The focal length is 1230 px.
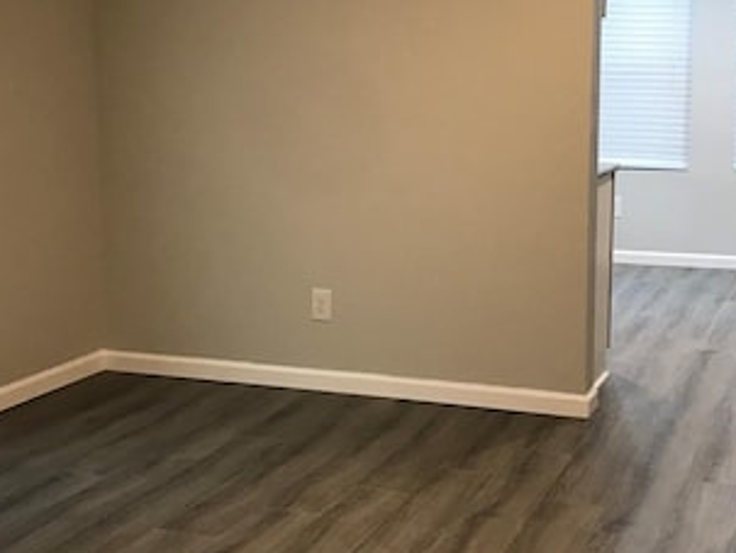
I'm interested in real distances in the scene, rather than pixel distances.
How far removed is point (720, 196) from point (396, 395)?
3800 millimetres

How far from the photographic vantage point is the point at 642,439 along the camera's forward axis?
14.5ft

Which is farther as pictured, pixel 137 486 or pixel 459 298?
pixel 459 298

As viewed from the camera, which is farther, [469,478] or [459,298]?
[459,298]

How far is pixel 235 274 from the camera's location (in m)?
5.19

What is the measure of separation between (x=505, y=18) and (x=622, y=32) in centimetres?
376

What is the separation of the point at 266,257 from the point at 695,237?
12.7ft

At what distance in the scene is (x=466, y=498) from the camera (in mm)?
3846

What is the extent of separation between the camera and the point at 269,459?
424 centimetres

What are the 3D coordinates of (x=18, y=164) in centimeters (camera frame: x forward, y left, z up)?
(482, 136, 44)

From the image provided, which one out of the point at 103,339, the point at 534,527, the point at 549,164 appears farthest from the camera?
the point at 103,339

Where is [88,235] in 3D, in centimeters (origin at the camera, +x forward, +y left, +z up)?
(529, 119, 18)

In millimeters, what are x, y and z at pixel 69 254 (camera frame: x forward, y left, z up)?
(5170, 1247, 92)

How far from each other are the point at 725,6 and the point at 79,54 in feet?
14.4

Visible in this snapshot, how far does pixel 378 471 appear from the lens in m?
4.10

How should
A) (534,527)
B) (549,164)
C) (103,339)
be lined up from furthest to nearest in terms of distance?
(103,339)
(549,164)
(534,527)

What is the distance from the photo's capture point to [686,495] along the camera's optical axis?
12.6 ft

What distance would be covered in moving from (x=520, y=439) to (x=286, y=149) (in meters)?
1.53

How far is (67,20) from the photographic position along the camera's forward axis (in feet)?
16.6

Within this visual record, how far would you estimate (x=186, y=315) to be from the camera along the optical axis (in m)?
5.30

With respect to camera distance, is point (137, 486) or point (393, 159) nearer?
point (137, 486)

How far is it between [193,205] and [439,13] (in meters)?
1.35

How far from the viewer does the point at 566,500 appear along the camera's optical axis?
12.5ft
